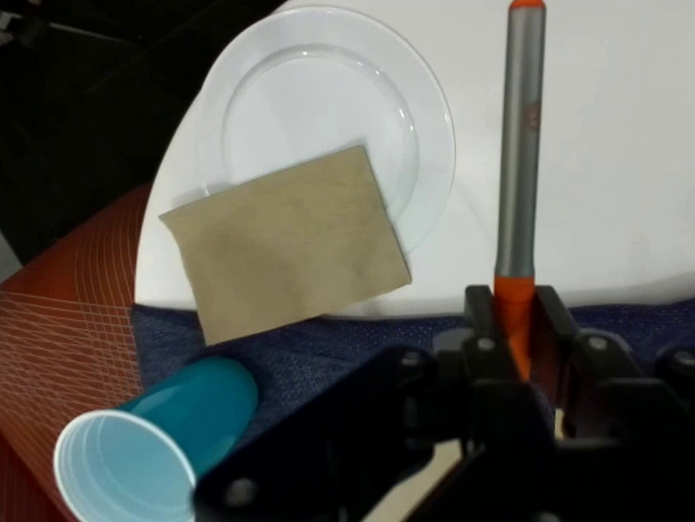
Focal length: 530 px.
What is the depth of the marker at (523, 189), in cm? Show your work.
Physical size ≈ 1.0 cm
Edge pixels: (500, 189), (537, 190)
Size in the image = √((537 - 500)² + (190 - 189)²) = 37 px
Depth = focal length · physical size / size in the image = 530 · 1.0 / 37 = 14.3 cm
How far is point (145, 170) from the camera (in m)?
1.180
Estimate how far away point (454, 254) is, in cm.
36.1
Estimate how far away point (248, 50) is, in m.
0.350
